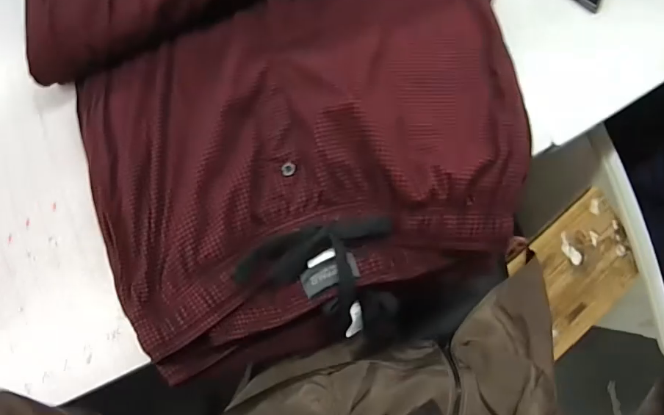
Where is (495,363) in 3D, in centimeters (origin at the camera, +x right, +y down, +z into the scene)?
(19.1, 17.6, 47.6)

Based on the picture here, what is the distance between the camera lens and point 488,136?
1.355 feet

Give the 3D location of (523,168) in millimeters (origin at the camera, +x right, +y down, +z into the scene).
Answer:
(182, -38, 401)

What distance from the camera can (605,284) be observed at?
2.109ft

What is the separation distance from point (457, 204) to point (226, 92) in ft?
0.800

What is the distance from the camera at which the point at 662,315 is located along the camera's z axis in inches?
23.61

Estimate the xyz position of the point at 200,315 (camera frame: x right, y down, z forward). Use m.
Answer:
(-0.115, 0.094, 0.376)

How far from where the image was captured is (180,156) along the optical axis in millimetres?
423

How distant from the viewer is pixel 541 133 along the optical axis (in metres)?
0.466

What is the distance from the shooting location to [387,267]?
0.407 meters

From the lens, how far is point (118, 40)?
0.437 metres

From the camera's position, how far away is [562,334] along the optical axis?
2.071 ft

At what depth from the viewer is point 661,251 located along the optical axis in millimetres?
1000

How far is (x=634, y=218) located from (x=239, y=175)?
0.640m

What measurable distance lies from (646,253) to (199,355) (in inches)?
27.35

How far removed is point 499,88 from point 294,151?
219mm

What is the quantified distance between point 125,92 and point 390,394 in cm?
42.2
